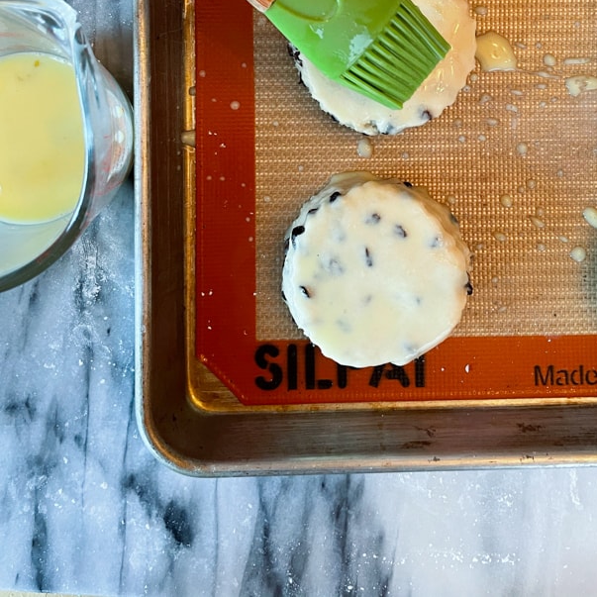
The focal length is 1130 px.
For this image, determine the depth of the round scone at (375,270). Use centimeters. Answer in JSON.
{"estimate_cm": 44.5}
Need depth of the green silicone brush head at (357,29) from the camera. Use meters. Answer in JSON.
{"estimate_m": 0.417}
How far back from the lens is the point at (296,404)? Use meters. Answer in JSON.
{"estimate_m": 0.468}
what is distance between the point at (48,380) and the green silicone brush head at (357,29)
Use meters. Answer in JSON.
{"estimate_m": 0.202}
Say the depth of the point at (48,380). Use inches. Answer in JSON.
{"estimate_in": 18.8}
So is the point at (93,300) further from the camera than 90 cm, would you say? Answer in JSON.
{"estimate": false}
